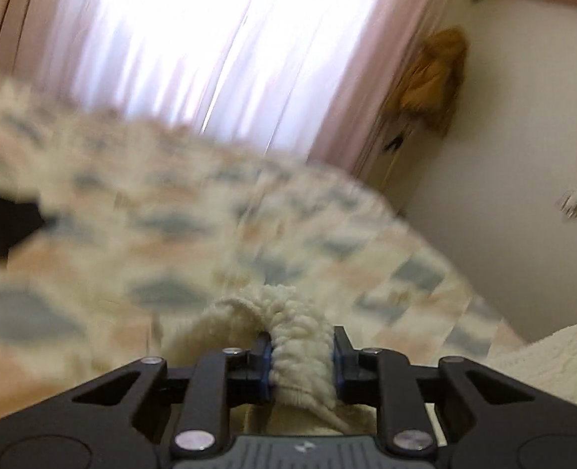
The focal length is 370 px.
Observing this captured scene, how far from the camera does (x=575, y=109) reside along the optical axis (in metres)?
1.506

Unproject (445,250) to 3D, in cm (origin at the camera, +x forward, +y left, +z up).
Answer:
(223.2, -99.8, -10.0)

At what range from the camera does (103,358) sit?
426 mm

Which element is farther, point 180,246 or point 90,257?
point 180,246

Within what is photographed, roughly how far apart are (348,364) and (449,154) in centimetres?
246.7

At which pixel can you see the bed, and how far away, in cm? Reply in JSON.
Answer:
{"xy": [122, 244], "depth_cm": 68.6}

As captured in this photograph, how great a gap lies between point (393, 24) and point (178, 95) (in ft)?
4.489

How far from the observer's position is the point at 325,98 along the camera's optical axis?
2.176 metres

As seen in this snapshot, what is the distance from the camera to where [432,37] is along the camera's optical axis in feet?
6.348

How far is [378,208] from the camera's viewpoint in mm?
1533

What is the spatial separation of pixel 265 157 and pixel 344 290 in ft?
2.933

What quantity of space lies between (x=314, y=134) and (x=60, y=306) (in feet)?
6.636

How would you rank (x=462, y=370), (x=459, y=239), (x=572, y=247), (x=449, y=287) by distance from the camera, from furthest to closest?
1. (x=459, y=239)
2. (x=572, y=247)
3. (x=449, y=287)
4. (x=462, y=370)

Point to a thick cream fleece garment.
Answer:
[297,349]

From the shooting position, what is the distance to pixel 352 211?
140.5 cm

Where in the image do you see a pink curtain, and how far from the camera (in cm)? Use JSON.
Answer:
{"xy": [192, 34], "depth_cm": 171.8}

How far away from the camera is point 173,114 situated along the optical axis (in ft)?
6.340

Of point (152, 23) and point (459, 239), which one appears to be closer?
point (152, 23)

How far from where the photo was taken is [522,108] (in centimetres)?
180.6

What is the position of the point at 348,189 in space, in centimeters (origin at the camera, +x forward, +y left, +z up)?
(165.0, -26.9, 20.3)
